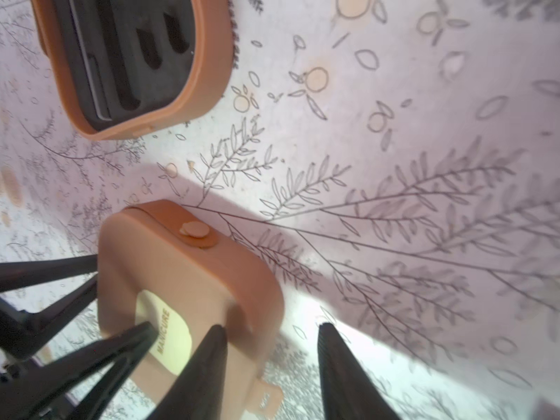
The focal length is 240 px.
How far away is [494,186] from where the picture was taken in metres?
0.07

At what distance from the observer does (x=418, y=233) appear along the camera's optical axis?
0.09 meters

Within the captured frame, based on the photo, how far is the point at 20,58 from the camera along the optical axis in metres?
0.17

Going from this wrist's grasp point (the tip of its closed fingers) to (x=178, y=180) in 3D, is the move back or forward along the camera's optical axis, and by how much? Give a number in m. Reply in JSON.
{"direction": "forward", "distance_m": 0.034}

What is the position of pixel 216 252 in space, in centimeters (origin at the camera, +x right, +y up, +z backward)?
(-3.0, -1.8, -10.9)

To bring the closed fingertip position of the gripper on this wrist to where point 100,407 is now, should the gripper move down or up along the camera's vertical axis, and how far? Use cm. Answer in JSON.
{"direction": "down", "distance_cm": 2.8}

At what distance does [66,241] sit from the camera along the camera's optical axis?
203 millimetres

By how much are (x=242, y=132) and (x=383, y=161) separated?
60 millimetres

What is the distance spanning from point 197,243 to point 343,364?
7.3 cm

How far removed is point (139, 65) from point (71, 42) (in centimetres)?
5.1

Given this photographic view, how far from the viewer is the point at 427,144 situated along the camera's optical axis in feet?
0.26

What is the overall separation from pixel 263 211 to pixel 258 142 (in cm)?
2.9

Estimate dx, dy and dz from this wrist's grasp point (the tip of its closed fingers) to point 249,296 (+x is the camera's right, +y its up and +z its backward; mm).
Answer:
(-9, 16, -1)

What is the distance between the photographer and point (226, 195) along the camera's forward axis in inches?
4.64

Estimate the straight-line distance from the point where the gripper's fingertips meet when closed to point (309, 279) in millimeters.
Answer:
29

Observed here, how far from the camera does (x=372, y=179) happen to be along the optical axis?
3.49 inches

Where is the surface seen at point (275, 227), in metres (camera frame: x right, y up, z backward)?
(-0.002, -0.007, -0.110)

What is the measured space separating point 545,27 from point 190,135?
128 millimetres

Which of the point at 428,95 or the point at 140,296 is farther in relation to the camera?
the point at 140,296

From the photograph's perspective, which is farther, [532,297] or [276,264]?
[276,264]

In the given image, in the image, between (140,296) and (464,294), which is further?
(140,296)

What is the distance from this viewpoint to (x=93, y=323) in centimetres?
21.6

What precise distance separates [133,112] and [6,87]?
0.19 meters

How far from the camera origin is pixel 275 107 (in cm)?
9.8

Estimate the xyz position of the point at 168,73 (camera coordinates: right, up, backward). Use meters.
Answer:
(-0.048, 0.055, -0.099)
